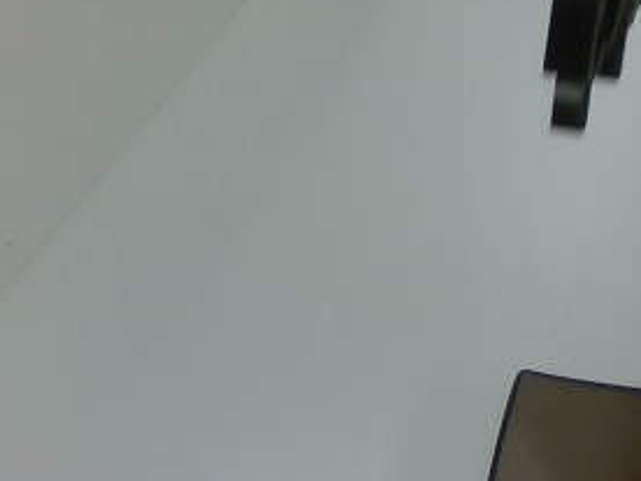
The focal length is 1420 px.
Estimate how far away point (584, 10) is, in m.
0.824
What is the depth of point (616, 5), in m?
0.858
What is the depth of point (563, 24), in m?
0.832
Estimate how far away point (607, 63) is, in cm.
95.3
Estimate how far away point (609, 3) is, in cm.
86.2
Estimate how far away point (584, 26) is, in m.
0.827
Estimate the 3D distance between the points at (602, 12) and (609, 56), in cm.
9.5
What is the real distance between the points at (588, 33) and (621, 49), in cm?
12.7
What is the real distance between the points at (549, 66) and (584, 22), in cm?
3.4
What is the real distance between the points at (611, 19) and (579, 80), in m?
0.048
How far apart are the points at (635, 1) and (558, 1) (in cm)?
10.2
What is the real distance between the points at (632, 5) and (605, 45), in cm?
6.8
